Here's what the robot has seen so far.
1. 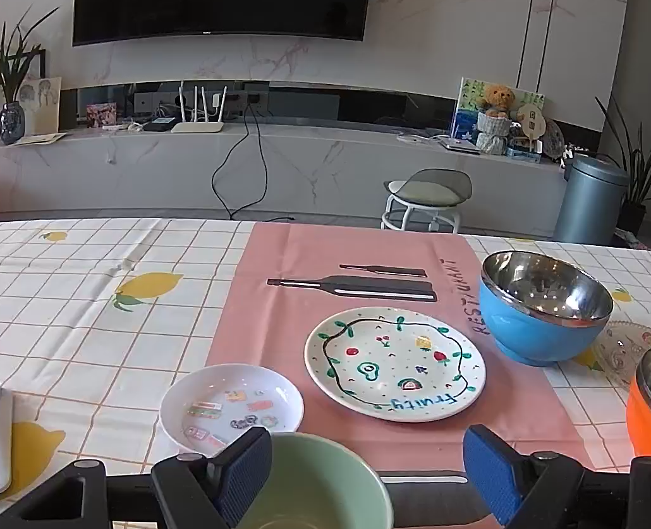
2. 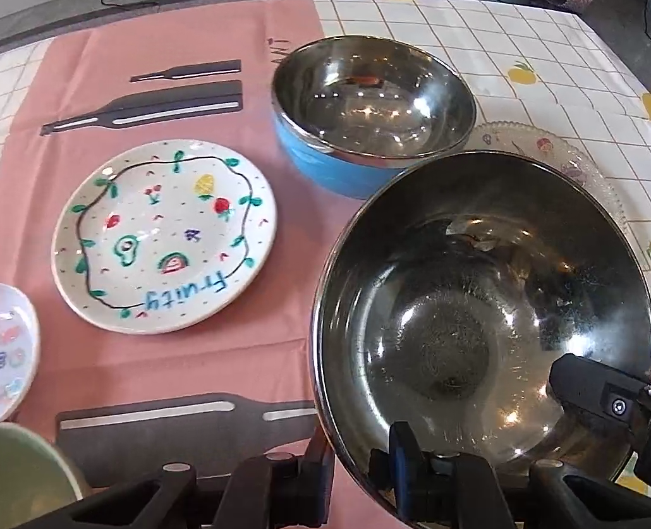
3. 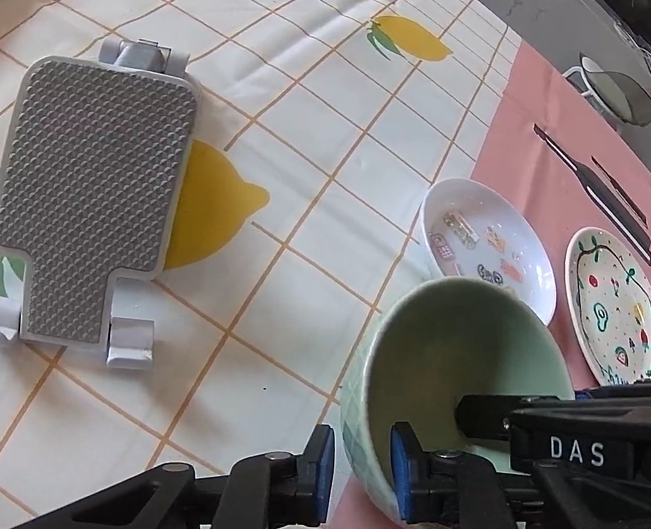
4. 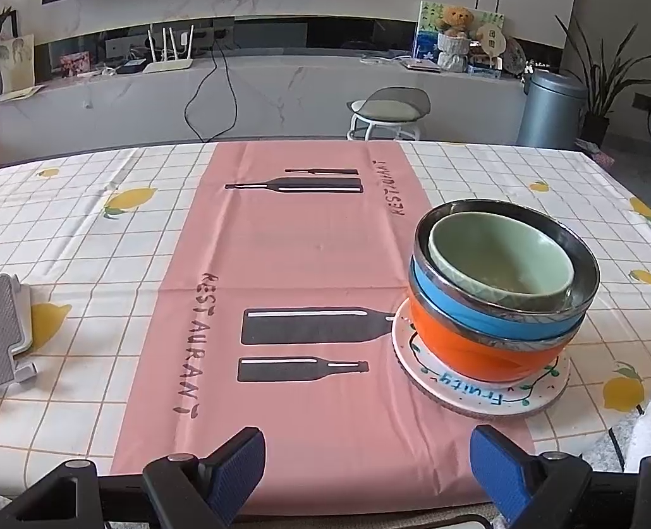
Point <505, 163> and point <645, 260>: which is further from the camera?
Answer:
point <505, 163>
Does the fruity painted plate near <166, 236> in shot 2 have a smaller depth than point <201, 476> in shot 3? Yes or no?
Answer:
No.
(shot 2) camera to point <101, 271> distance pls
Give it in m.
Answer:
0.273
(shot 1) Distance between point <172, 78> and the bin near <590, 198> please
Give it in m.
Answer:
1.770
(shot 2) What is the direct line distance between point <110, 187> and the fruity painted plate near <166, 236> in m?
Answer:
0.064
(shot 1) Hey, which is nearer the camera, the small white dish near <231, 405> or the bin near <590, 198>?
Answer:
small white dish
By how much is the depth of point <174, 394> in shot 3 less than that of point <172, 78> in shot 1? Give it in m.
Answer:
1.684
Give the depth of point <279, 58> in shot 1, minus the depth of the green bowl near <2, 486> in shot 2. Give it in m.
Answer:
1.653
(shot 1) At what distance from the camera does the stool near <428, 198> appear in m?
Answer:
1.550
